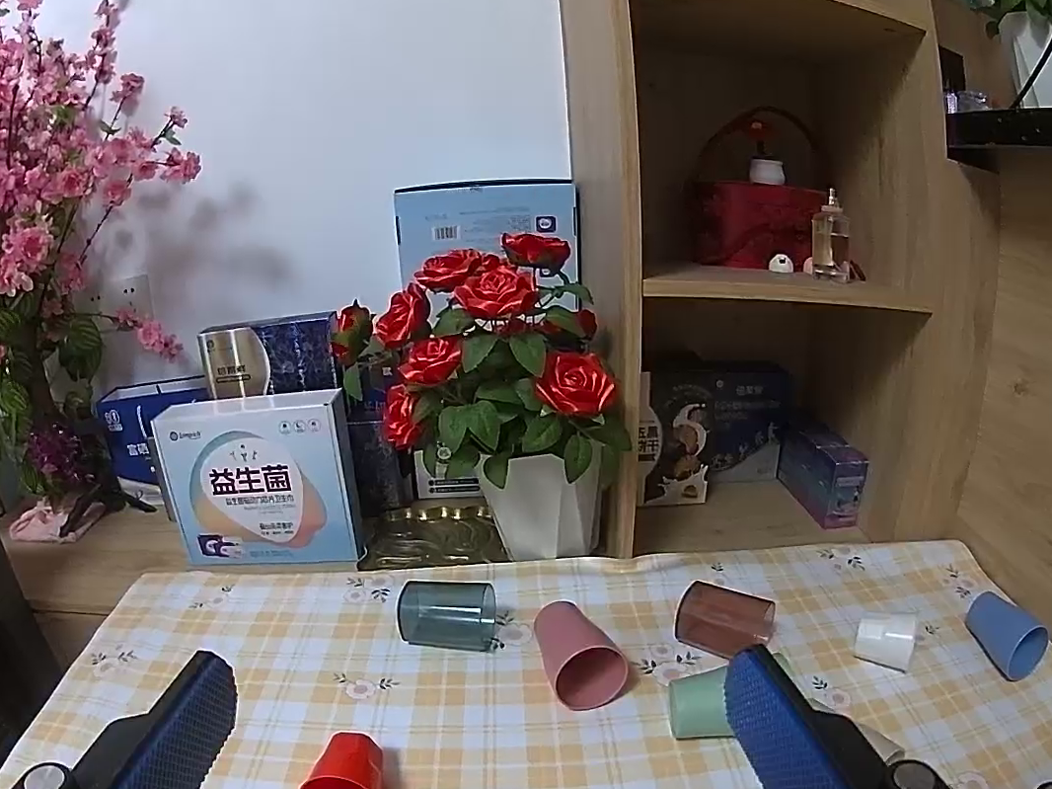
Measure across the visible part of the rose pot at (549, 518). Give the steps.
Physical size ≈ 13.2 cm
Opposite edges: (493, 514), (598, 499)
Apparent size = √((598 − 493)² + (514 − 499)²) = 106 px
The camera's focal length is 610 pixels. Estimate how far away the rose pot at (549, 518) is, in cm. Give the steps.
Depth = focal length × physical size ÷ apparent size = 610 × 13.2 ÷ 106 = 76.0 cm
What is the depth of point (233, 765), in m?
0.477
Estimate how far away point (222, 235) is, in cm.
93.7
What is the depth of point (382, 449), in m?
0.935
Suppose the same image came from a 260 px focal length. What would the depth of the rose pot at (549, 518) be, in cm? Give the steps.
Depth = focal length × physical size ÷ apparent size = 260 × 13.2 ÷ 106 = 32.4 cm
